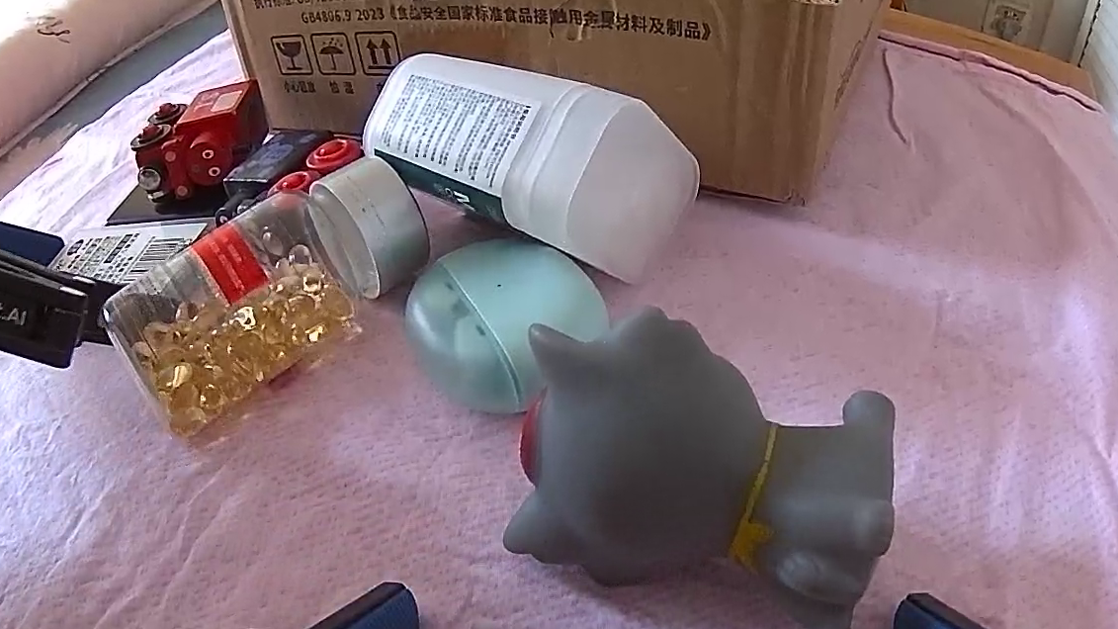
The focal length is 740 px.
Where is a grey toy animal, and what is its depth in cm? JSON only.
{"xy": [684, 470], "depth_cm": 12.5}
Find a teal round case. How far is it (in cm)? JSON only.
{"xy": [501, 321], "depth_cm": 17.7}
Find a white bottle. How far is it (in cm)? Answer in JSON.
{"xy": [546, 163], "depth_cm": 16.9}
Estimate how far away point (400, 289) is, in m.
0.215
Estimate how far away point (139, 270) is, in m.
0.217
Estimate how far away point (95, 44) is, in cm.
53.3
